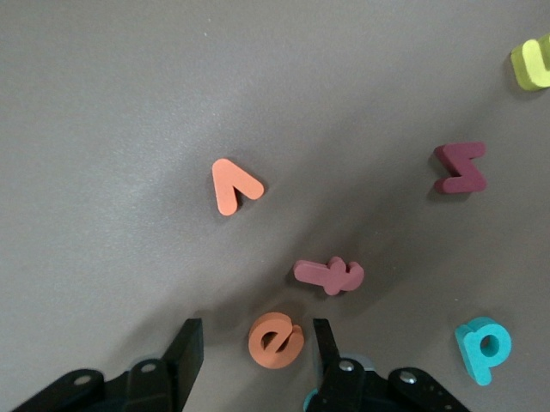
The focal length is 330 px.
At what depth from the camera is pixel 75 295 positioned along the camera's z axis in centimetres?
15.8

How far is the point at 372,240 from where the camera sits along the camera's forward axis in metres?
0.167

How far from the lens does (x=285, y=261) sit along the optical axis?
0.540ft

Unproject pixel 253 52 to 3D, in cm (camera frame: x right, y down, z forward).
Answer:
(-1.1, -7.3, 15.4)

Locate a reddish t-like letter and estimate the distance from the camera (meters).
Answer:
(331, 275), 0.160 meters

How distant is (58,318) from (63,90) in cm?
10.7

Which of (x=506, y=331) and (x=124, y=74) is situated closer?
(x=124, y=74)

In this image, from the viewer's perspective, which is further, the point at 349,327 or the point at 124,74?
the point at 349,327

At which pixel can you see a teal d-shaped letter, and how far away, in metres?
(483, 347), 0.177 metres

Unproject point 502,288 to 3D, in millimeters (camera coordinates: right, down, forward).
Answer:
(120, 42, 176)

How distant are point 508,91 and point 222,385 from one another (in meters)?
0.207

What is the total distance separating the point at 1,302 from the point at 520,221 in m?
0.260

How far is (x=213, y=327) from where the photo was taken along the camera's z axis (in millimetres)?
165

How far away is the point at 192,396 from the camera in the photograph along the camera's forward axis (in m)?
0.167

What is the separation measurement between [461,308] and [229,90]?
162mm

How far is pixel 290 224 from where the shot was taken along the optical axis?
0.163 metres

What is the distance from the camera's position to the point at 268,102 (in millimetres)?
157

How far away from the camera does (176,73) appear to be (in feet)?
0.499

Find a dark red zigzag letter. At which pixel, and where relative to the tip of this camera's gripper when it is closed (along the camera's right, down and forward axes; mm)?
(461, 167), offset (100, -83, -4)
